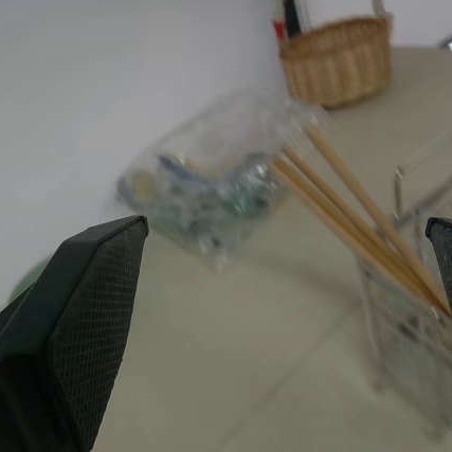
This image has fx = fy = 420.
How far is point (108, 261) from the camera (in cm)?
7.8
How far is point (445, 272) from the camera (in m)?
0.100
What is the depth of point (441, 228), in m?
0.100
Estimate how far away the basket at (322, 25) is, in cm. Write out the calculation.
Actual size ≈ 20.3 cm
Edges: (274, 25), (390, 25)
Size in the image = 390 - 274 = 116 px
Depth = focal length * actual size / size in the image = 420 * 20.3 / 116 = 73.5 cm
